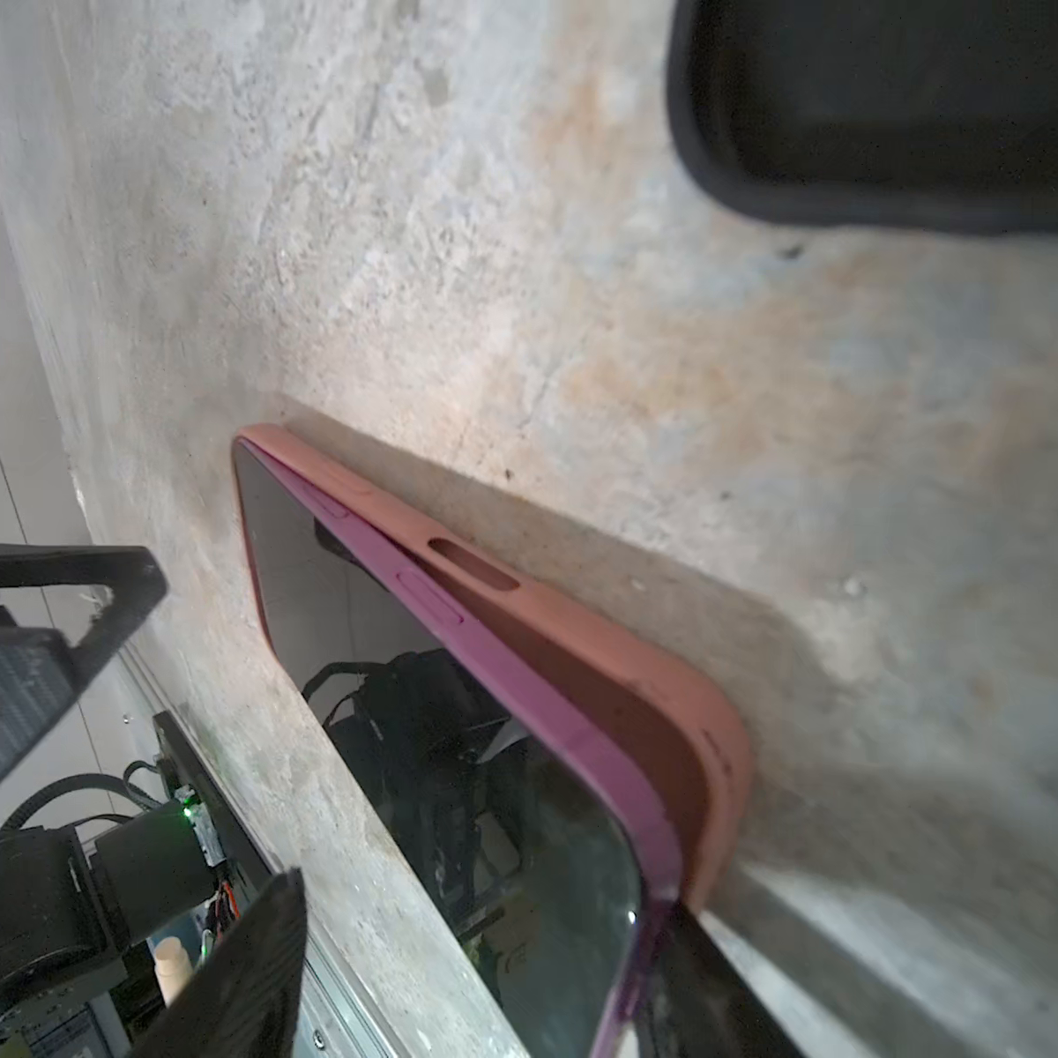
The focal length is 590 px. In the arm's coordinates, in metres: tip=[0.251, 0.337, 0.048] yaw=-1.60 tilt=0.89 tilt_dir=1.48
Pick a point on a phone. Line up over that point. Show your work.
Phone: at (463, 778)
Spot straight below the gripper: (510, 859)
Error right in the image ≈ -0.013 m
Error up in the image ≈ 0.007 m
Image right, in the arm's axes = (cos(yaw), sin(yaw)) = (cos(-1.60), sin(-1.60)) = (-0.029, -1.000)
Image up, in the arm's axes = (-sin(yaw), cos(yaw)) = (1.000, -0.029)
Move = error right × image right + error up × image up = -0.013 × (-0.029, -1.000) + 0.007 × (1.000, -0.029) = (0.007, 0.013) m
Target = tip + move = (0.251, 0.337) + (0.007, 0.013) = (0.258, 0.350) m
Distance to move = √(0.007² + 0.013²) = 0.015 m
Lined up before moving (within 0.02 m)? 0.015 < 0.02, so yes
